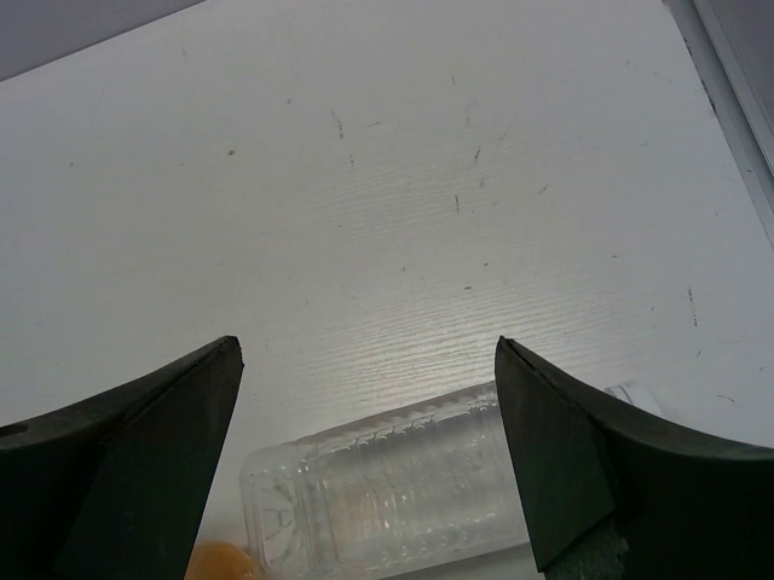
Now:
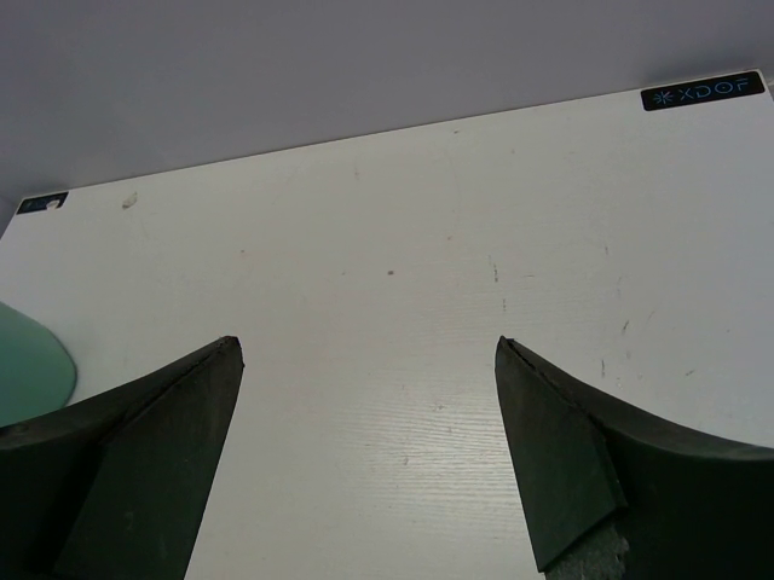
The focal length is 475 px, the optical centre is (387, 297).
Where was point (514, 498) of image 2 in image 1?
[379, 356]
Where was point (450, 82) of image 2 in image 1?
out of view
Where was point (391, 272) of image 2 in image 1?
[231, 152]
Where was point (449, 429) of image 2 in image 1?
[307, 302]
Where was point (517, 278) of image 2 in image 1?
[362, 129]
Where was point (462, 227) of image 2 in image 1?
[301, 87]
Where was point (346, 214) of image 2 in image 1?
[177, 100]
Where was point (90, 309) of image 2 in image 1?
out of view
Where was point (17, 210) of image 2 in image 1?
out of view
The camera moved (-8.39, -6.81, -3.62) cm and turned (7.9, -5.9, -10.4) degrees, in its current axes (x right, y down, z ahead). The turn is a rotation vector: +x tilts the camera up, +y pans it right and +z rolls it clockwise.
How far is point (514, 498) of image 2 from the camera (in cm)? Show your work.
Match in image 1: (379, 356)
Lens distortion: small
Without the rotation = (379, 356) rotated by (-7.9, 5.9, 10.4) degrees = (411, 426)
Disparity in x = 411 − 514 = -103 px
Pixels from centre = 411 − 387 = 24 px
Depth = (focal length × move right − pixels from centre × move ahead) ÷ disparity = (475 × (-8.39) − 24 × (-3.62)) ÷ (-103) = (-3985.25 − (-86.88)) ÷ (-103) = -3898.37 ÷ (-103) = 37.8 cm
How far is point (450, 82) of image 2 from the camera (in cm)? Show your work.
Match in image 1: out of view, so can't triangulate
Estimated depth ≈ 54.3 cm
